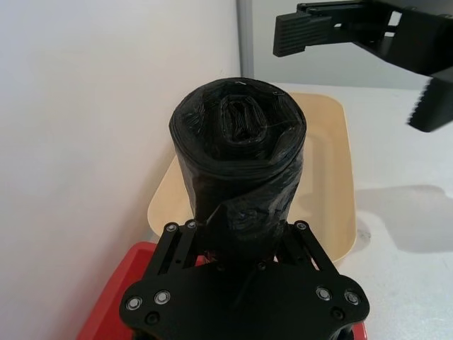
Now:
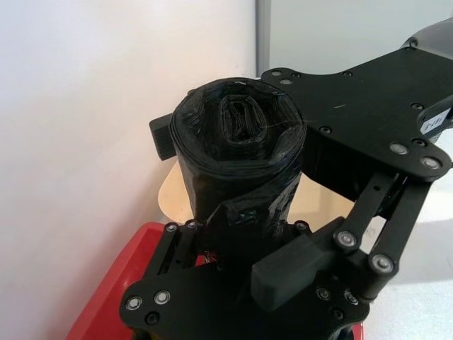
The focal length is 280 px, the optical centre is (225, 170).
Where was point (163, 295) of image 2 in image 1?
on the gripper
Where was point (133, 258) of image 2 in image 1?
[124, 283]
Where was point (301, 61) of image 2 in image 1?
[287, 63]
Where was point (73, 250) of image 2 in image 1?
[59, 278]
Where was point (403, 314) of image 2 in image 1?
[404, 320]
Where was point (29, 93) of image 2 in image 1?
[0, 118]
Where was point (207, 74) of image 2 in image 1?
[193, 81]
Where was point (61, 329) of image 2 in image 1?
out of view
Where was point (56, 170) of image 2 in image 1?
[36, 196]
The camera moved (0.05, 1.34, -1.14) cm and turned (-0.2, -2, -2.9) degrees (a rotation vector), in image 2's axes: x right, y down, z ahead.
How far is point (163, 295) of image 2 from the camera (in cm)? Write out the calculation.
In image 1: it moves with the camera, so can't triangulate
Depth ≈ 10.7 cm
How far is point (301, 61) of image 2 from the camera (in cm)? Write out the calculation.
In image 1: (287, 63)
Lens distortion: small
Corrected for the turn = (287, 63) rotated by (0.2, 2, 2.9) degrees = (303, 64)
Disparity in y = 64 - 61 = 3 px, too small to triangulate
Depth ≈ 92.3 cm
